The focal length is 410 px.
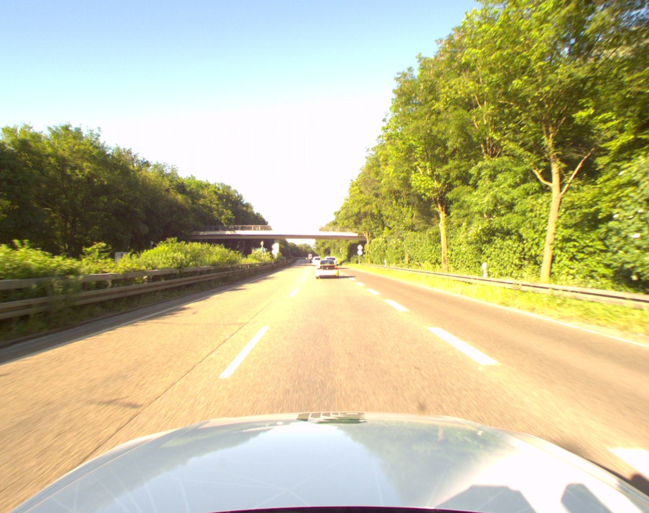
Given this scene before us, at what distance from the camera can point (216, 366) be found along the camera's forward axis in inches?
241

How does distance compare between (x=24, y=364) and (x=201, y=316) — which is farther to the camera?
(x=201, y=316)

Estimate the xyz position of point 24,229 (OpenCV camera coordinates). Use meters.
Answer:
(-26.16, -2.35, 35.95)

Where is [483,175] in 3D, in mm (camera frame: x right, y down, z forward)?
(7720, -3858, 20028)

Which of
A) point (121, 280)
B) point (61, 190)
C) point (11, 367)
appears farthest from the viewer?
point (61, 190)

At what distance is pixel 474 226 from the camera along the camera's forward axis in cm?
2257

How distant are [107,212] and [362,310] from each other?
4134cm

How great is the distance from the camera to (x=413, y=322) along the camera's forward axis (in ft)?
32.4

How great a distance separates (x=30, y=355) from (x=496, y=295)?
1272cm

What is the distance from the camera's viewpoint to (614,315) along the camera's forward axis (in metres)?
8.50

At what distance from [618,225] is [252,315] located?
34.7 feet

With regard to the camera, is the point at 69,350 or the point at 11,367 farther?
the point at 69,350

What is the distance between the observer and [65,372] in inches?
229

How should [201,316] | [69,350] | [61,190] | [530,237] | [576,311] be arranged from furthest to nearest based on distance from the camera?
[61,190]
[530,237]
[201,316]
[576,311]
[69,350]

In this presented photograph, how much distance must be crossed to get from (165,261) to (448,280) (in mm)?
12920

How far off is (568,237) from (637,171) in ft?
14.5

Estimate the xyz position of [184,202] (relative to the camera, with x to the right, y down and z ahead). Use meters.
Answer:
(-22.15, -8.46, 65.41)

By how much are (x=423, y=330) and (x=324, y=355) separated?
2.94 meters

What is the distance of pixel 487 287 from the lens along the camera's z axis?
14.8 m

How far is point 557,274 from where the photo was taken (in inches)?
635

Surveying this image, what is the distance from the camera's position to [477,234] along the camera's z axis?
2157cm

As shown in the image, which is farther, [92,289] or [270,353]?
[92,289]

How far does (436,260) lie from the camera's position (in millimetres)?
30983
